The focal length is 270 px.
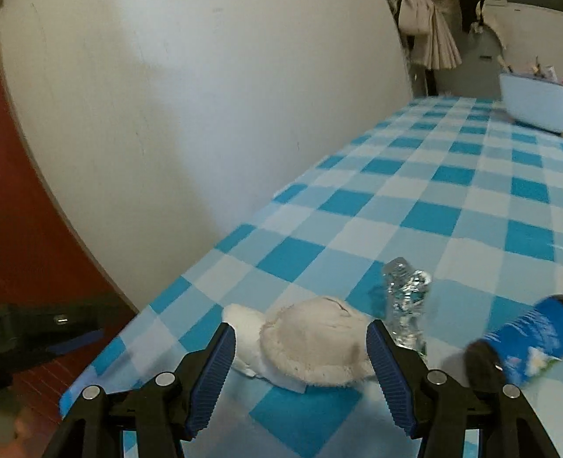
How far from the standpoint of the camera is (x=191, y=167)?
522mm

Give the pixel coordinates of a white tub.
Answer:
[538, 103]

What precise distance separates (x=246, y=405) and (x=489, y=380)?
15.7 cm

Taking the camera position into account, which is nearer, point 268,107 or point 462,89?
point 268,107

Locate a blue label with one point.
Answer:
[528,345]

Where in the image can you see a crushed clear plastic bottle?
(406, 301)

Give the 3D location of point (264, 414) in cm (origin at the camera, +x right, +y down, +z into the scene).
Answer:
(-1.3, 12.3, 14.9)

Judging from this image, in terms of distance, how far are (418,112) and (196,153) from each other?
560mm

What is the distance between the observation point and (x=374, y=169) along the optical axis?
391mm

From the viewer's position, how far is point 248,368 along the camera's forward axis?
168 millimetres

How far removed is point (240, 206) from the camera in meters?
0.624

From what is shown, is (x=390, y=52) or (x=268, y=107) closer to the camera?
(x=268, y=107)

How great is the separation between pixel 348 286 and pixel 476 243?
0.131 metres

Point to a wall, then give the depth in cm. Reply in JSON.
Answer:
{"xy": [196, 103], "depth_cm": 49.9}

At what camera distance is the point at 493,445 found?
0.037 m

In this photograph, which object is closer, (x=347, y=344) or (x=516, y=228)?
(x=347, y=344)

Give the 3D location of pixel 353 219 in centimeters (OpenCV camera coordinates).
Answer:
(8.2, -1.2, 30.0)

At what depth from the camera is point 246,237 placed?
34.8 cm

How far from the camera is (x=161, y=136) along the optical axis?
464mm

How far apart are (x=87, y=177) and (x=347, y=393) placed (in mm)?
492

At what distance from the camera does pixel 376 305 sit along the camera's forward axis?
0.194 metres
